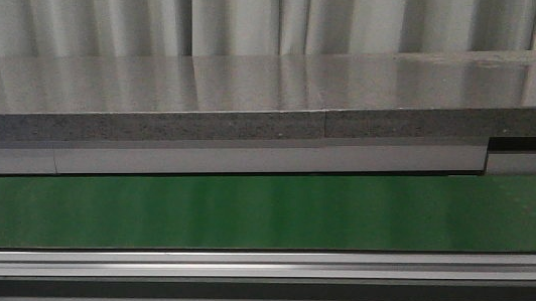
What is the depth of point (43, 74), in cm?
136.7
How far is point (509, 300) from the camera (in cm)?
40.8
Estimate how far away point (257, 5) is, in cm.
117.6
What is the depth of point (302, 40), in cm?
120.4
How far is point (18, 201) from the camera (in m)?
0.44
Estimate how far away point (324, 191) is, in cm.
45.3
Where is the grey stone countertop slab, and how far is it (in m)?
(129, 99), 1.313 m
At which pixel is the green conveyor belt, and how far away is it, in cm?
(371, 213), 40.4 cm
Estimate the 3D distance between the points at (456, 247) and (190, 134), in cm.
40.6
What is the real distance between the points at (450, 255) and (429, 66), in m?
1.06
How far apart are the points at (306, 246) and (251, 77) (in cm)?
96.7
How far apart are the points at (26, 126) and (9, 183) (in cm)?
21.3
